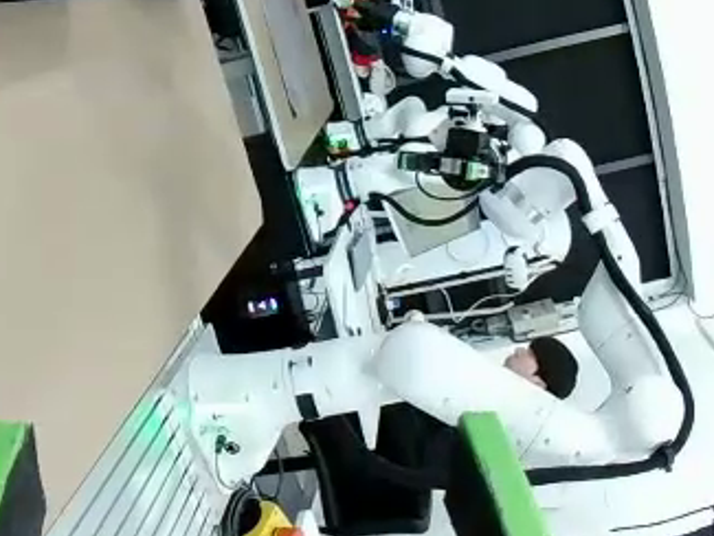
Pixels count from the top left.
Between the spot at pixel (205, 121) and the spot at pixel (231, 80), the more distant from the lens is the spot at pixel (231, 80).
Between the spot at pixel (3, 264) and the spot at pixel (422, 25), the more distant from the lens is the spot at pixel (422, 25).
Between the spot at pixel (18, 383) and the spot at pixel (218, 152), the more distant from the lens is the spot at pixel (218, 152).
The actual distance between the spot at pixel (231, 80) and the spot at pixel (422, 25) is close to 54.7 cm.
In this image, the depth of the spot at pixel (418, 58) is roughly 213.9 cm.
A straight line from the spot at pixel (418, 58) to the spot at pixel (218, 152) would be 117.1 cm long.
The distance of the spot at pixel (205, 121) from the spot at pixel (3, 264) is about 58.8 cm.
